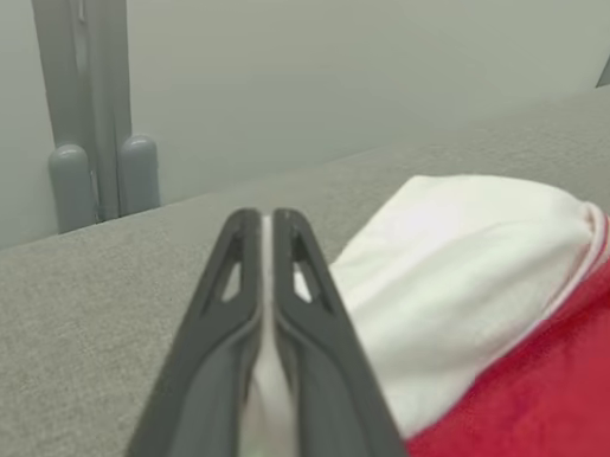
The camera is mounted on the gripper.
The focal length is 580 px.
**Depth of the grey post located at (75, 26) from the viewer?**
Roughly 19.3 in

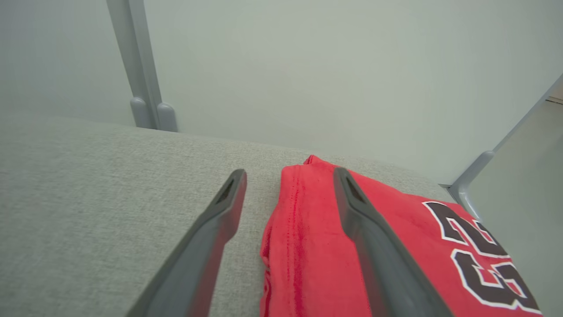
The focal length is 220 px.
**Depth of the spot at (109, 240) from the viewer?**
Roughly 5.9 in

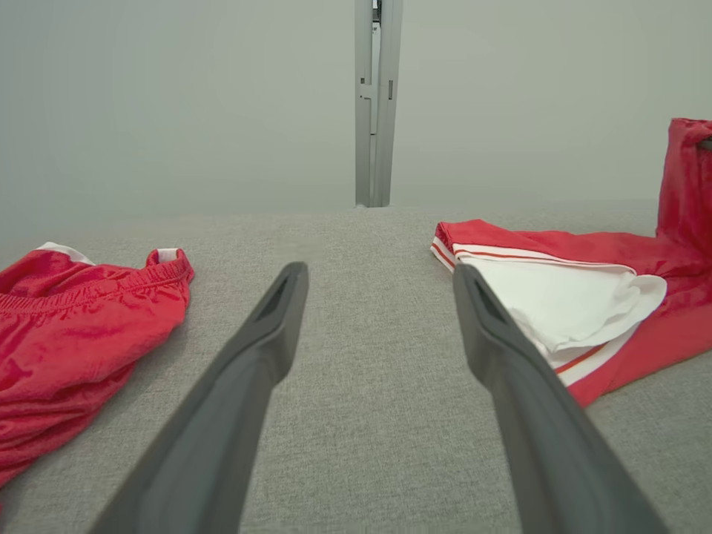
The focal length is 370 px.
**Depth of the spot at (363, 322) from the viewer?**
Roughly 11.3 in

